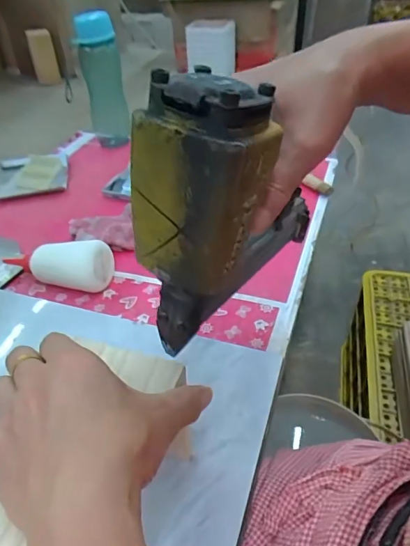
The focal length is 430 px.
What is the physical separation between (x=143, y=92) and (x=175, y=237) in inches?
51.13

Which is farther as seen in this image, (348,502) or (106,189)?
(106,189)

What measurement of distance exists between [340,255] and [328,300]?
0.238 metres

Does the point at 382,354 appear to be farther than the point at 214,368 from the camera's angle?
Yes

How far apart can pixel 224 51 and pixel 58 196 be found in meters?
0.676

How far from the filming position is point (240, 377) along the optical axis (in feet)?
1.407

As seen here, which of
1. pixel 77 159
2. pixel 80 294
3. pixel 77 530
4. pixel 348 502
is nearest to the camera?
pixel 77 530

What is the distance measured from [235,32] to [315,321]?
2.938 ft

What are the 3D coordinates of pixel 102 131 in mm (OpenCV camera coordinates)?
(-230, -318, 966)

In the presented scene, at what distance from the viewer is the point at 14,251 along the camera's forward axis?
623mm

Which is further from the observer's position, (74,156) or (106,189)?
(74,156)

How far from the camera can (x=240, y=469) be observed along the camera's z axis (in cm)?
36.4

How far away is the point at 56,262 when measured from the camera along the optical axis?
530 millimetres

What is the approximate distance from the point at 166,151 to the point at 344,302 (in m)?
1.401

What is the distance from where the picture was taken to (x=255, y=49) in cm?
118.5

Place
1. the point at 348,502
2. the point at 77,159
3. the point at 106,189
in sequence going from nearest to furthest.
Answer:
the point at 348,502, the point at 106,189, the point at 77,159

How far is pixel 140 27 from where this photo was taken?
212.9 cm

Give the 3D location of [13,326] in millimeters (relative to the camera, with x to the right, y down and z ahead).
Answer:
(-215, 60, 482)

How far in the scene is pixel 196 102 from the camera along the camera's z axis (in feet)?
0.573

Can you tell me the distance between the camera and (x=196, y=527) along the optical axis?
32.5cm

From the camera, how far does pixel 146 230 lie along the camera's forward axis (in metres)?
0.225

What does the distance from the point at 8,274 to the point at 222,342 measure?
32.9 centimetres

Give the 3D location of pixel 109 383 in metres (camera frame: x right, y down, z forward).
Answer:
(-0.053, 0.061, 0.238)
